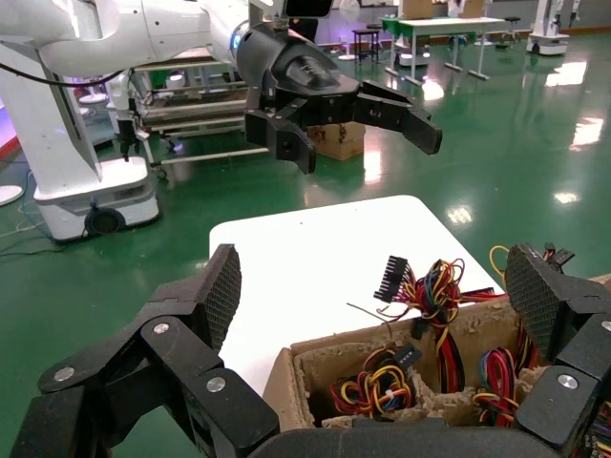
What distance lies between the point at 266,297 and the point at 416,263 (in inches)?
13.28

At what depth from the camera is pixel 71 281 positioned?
2.143m

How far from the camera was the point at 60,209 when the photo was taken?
7.520ft

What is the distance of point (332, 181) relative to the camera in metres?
2.936

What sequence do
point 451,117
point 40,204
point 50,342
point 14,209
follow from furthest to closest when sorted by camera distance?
point 451,117, point 14,209, point 40,204, point 50,342

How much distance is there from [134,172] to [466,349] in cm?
235.7

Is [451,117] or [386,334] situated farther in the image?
[451,117]

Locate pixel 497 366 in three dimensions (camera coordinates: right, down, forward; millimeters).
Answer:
(164, 117, 337)

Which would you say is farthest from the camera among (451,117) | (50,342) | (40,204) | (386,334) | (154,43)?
(451,117)

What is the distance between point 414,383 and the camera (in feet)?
1.177

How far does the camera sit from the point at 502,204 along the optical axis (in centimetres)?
248.1

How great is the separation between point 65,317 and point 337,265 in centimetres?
153.0

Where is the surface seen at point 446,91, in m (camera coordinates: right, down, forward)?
(1.628, -1.589, 4.669)

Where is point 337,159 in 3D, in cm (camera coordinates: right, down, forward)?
(25.7, -53.7, 323.7)

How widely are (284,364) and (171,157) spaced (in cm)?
326.1

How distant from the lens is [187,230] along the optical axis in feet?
8.192

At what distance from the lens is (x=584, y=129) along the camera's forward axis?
3407mm

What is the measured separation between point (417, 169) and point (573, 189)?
40.94 inches

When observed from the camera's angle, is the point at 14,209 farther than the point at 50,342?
Yes

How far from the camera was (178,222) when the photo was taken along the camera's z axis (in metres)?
2.577

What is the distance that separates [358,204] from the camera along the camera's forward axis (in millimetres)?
1163

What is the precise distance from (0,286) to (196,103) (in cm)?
160.5

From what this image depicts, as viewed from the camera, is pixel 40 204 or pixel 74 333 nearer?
pixel 74 333
